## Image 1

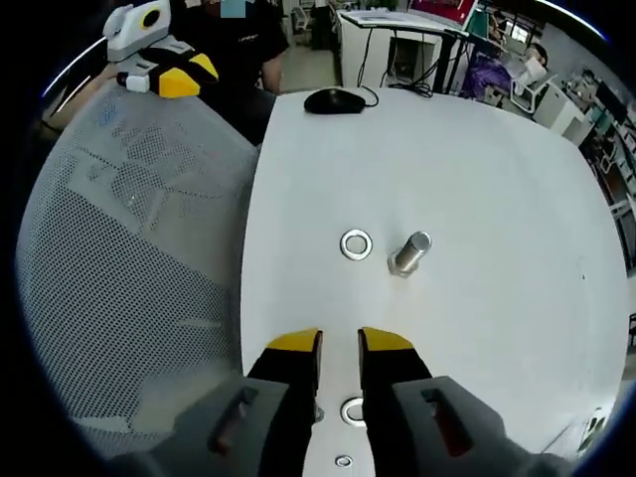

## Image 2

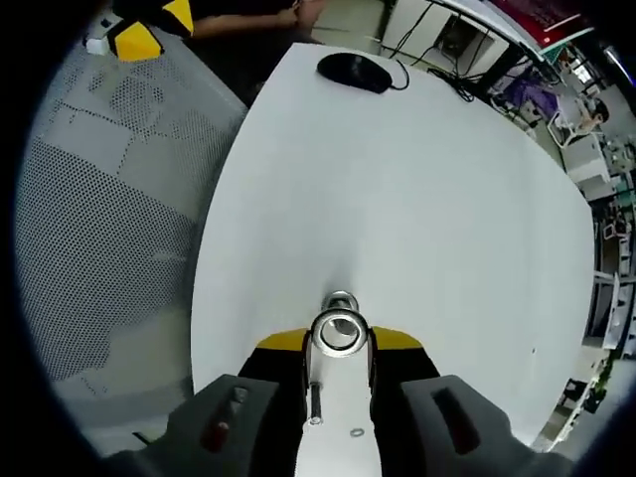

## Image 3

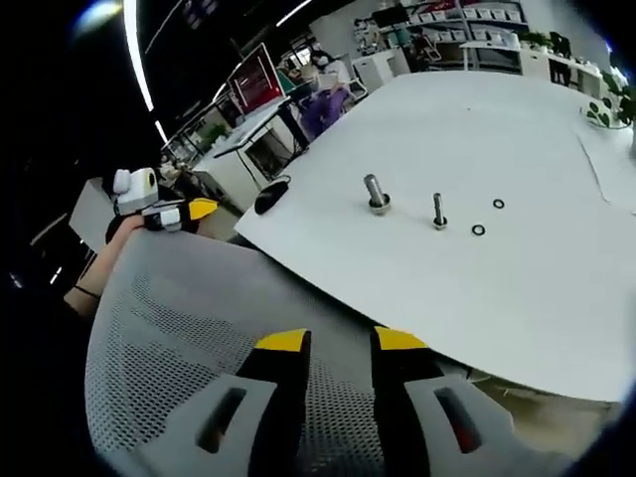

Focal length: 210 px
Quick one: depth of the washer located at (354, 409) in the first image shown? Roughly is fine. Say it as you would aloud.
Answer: sixteen centimetres
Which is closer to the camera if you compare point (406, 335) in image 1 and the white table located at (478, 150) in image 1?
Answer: point (406, 335) in image 1
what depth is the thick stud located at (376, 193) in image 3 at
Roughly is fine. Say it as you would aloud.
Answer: thirty-one centimetres
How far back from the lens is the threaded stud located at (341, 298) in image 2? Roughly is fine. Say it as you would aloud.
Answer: twenty centimetres
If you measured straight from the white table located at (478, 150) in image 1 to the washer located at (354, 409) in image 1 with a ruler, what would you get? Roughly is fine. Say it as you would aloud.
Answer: forty-four centimetres
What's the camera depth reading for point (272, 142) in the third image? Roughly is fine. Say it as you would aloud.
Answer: two hundred forty-six centimetres
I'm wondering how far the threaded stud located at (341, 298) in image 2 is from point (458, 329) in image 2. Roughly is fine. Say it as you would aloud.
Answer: seventeen centimetres
